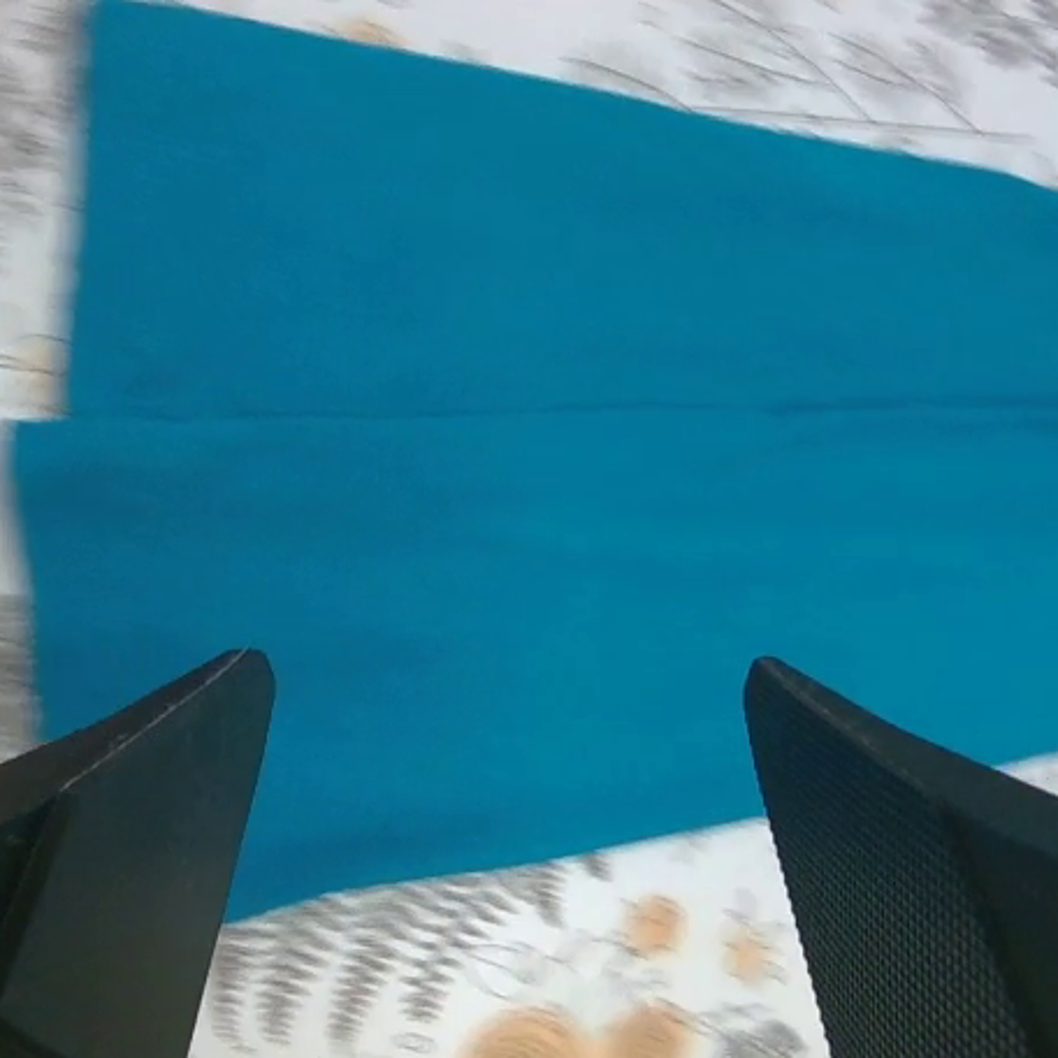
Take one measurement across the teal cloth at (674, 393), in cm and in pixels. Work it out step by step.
Real span: about 20.8 cm
Opposite edges: (589, 847), (725, 125)
Apparent span = sqrt((725 - 589)^2 + (847 - 125)^2) = 735 px
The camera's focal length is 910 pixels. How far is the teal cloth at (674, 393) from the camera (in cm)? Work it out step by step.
Distance from the camera = focal length * real span / apparent span = 910 * 20.8 / 735 = 25.8 cm
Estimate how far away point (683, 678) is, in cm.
26.7
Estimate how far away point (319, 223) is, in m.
0.217
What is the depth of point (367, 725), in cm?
23.5
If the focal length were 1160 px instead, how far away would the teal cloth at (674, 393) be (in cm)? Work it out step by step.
Distance from the camera = focal length * real span / apparent span = 1160 * 20.8 / 735 = 32.8 cm
